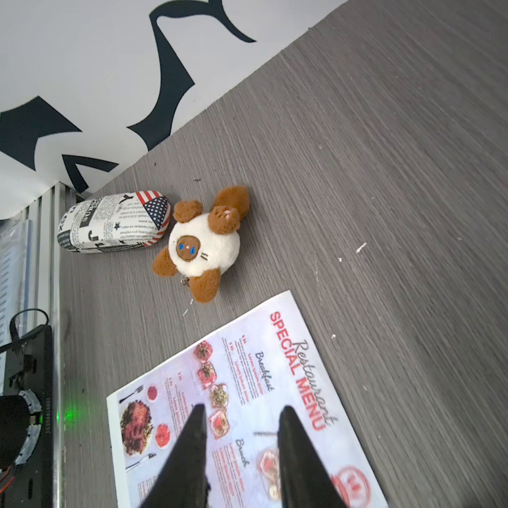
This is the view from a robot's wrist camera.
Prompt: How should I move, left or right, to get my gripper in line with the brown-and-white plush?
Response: Left

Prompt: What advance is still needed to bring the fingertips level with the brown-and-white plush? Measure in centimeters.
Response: 15.3 centimetres

